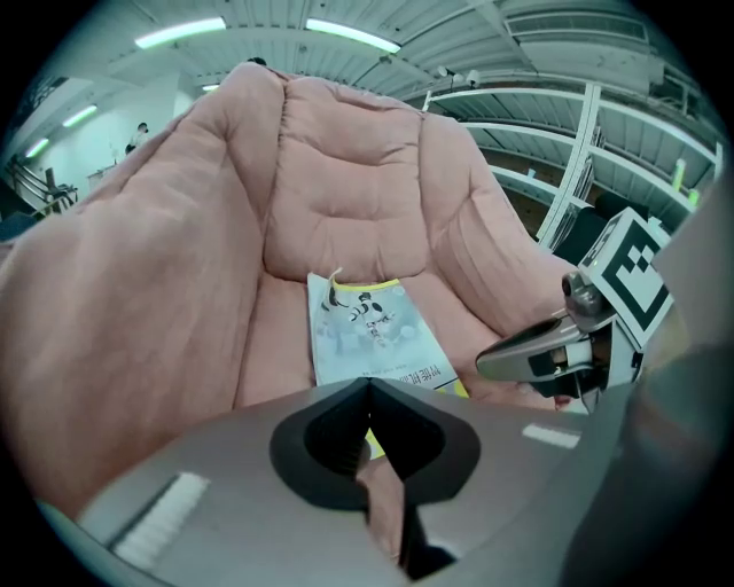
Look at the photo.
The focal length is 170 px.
- closer one? pixel column 359, row 300 / the spot @ column 373, row 334
- the spot @ column 373, row 334
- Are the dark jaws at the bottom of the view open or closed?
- Closed, or nearly so, at the tips
- Between pixel column 463, row 290 and pixel column 273, row 312, which is nearer the lens?
- pixel column 273, row 312
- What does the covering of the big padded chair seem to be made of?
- Soft fabric
- Which is the more faraway one, pixel column 403, row 391 or pixel column 320, row 236?
- pixel column 320, row 236
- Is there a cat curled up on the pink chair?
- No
